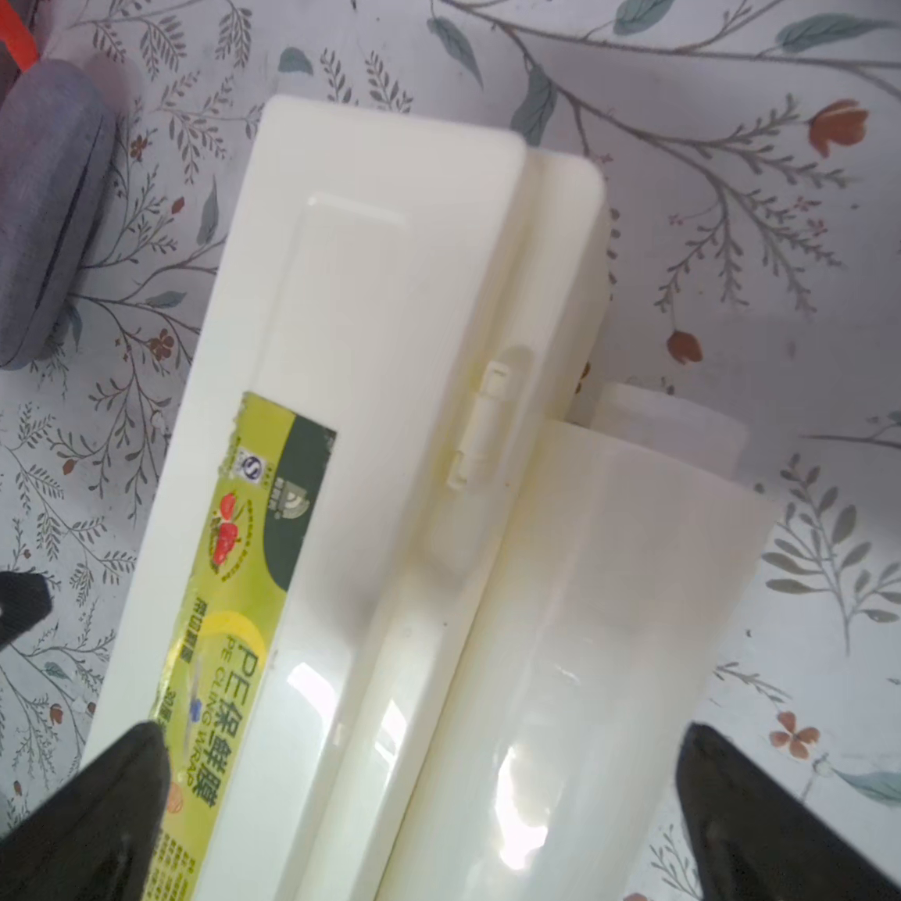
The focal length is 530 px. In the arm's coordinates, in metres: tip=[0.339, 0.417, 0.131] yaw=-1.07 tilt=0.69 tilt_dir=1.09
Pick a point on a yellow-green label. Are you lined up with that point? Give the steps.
Yellow-green label: pixel (281, 444)
Spot straight below the gripper: (500, 683)
Gap right in the picture ≈ -0.046 m
Gap up in the picture ≈ 0.057 m
Picture right, in the arm's axes = (cos(yaw), sin(yaw)) = (cos(-1.07), sin(-1.07)) = (0.480, -0.877)
Picture up, in the arm's axes = (-sin(yaw), cos(yaw)) = (0.877, 0.480)
Move = gap right × picture right + gap up × picture up = -0.046 × (0.480, -0.877) + 0.057 × (0.877, 0.480) = (0.028, 0.068) m
Target = tip + move = (0.339, 0.417) + (0.028, 0.068) = (0.367, 0.485) m
Length of the move = √(0.028² + 0.068²) = 0.074 m
Lined up (within 0.02 m)? 0.074 ≥ 0.02, so no
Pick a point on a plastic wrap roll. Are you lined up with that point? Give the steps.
Plastic wrap roll: pixel (635, 538)
Spot straight below the gripper: (500, 683)
Gap right in the picture ≈ 0.034 m
Gap up in the picture ≈ 0.036 m
Picture right, in the arm's axes = (cos(yaw), sin(yaw)) = (cos(-1.07), sin(-1.07)) = (0.480, -0.877)
Picture up, in the arm's axes = (-sin(yaw), cos(yaw)) = (0.877, 0.480)
Move = gap right × picture right + gap up × picture up = 0.034 × (0.480, -0.877) + 0.036 × (0.877, 0.480) = (0.048, -0.013) m
Target = tip + move = (0.339, 0.417) + (0.048, -0.013) = (0.387, 0.404) m
Length of the move = √(0.048² + (-0.013)²) = 0.050 m
Lined up (within 0.02 m)? 0.050 ≥ 0.02, so no
